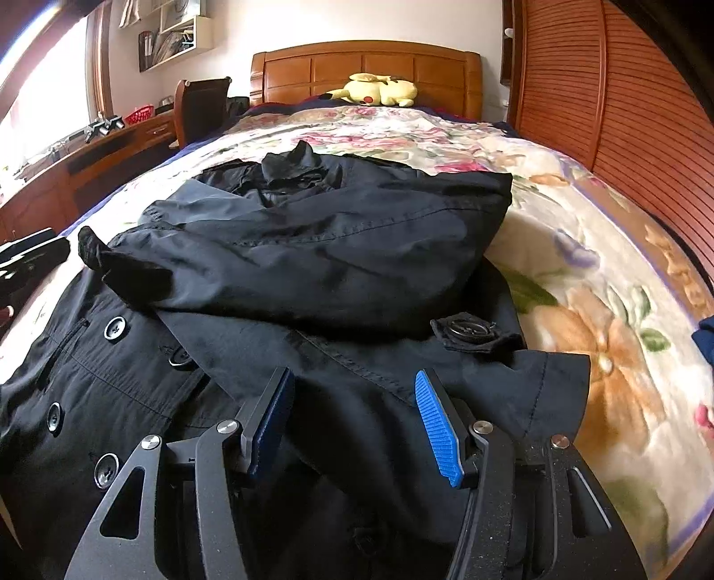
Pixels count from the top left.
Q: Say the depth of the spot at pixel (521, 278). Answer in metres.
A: 0.204
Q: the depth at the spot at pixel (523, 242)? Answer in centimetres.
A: 24.6
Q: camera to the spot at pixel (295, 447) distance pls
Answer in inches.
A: 4.0
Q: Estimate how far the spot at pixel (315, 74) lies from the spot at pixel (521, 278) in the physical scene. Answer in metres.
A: 1.758
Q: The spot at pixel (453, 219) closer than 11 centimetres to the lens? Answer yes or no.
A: no
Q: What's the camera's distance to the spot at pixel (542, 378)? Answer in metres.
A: 0.106
